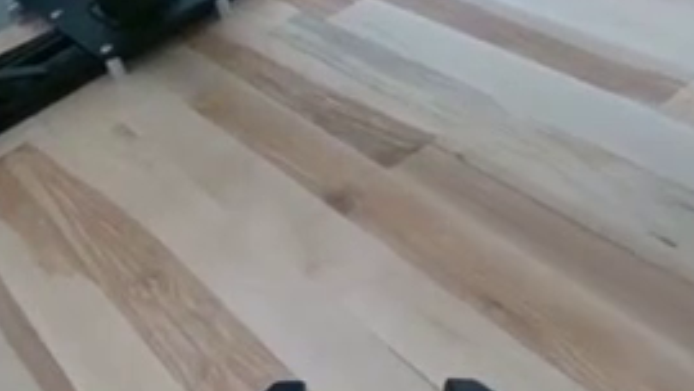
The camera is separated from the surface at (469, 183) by 49.4 centimetres.
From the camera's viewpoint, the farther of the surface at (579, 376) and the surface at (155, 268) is the surface at (155, 268).
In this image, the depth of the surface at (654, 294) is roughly 40.5 centimetres.
